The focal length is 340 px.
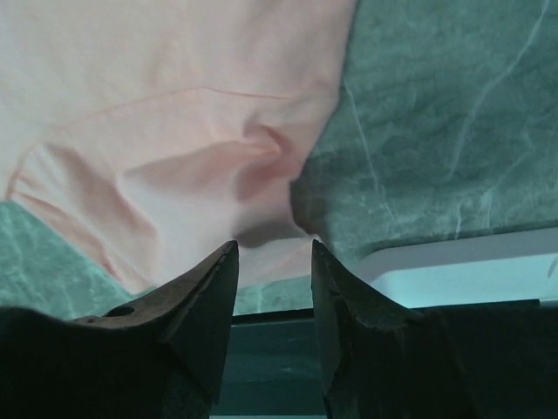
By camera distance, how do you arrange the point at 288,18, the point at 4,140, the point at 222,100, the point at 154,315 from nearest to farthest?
the point at 154,315 → the point at 288,18 → the point at 222,100 → the point at 4,140

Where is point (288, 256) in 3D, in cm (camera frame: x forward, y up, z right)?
(18.9, -2.7, 0.1)

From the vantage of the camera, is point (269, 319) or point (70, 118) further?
point (269, 319)

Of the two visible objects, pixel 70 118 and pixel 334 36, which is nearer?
pixel 334 36

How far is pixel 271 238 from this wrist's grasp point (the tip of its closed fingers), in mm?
29

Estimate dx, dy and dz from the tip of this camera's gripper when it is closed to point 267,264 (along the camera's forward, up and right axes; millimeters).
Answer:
(42, -13, -5)

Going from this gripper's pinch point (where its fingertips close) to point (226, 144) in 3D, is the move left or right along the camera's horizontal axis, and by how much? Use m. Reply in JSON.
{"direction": "left", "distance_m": 0.025}

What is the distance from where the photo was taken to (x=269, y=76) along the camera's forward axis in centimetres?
15.3

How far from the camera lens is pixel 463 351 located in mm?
31

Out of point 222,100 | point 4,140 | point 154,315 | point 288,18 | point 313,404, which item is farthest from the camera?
point 313,404

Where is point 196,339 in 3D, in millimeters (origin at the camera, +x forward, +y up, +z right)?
(82, -32, -22)

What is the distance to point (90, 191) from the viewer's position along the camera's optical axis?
0.204m

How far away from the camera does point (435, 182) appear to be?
168mm

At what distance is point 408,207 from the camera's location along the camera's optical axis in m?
0.178

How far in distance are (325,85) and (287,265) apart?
98mm

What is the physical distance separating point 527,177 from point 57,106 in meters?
0.237

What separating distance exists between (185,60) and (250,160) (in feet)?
0.176

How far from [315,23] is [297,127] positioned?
44mm

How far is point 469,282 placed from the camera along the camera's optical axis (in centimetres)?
17.3

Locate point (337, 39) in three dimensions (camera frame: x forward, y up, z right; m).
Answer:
(0.140, 0.069, 0.021)

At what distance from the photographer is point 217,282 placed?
105 mm

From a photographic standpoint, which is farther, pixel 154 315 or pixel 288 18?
pixel 288 18

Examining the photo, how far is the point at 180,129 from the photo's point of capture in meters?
0.174

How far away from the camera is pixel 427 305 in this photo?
18.6cm

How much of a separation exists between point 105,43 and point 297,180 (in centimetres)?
11.1

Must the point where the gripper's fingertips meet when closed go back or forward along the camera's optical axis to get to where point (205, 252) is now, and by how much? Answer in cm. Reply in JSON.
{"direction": "forward", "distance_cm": 3.3}

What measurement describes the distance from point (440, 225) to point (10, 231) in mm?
282
